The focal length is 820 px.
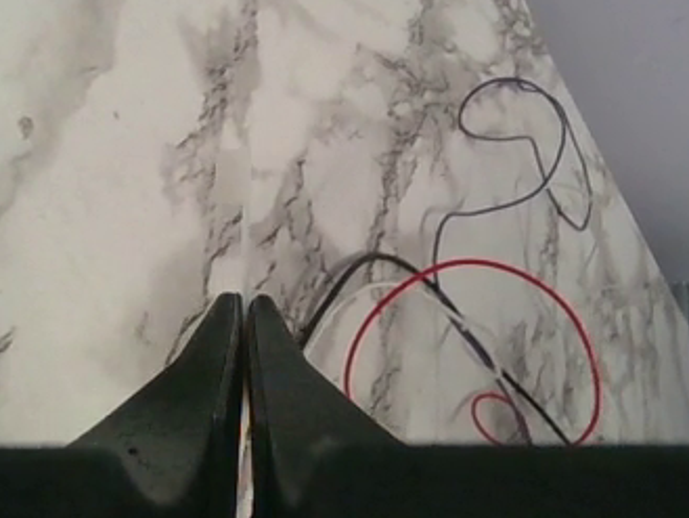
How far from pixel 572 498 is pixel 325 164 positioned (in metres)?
0.29

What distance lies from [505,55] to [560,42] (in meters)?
0.20

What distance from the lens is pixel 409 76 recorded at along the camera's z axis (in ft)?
1.35

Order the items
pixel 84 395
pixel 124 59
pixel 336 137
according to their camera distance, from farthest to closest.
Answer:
pixel 336 137 > pixel 124 59 > pixel 84 395

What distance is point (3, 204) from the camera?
7.36 inches

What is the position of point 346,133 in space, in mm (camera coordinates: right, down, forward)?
(0, -52, 340)

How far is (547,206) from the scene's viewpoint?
0.53m

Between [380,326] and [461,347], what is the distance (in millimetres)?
65

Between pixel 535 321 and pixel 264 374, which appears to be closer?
pixel 264 374

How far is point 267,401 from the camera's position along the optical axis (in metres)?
0.10

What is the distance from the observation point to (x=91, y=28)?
0.23 m

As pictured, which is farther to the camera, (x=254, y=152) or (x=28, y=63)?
(x=254, y=152)

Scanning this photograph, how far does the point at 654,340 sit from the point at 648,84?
0.23 meters

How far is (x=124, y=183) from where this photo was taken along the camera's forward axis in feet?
0.73

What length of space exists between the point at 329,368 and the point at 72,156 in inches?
4.52

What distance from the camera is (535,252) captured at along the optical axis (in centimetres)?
47.9

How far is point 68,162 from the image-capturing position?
208 mm

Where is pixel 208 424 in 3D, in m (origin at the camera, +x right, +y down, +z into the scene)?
(-0.015, 0.018, 0.087)

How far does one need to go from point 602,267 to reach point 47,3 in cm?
44.9

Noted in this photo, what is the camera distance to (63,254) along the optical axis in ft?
0.65

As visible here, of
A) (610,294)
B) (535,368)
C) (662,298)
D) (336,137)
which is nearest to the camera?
(336,137)

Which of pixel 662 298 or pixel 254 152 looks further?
pixel 662 298

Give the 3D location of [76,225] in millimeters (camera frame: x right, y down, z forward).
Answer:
(-69, -9, 205)
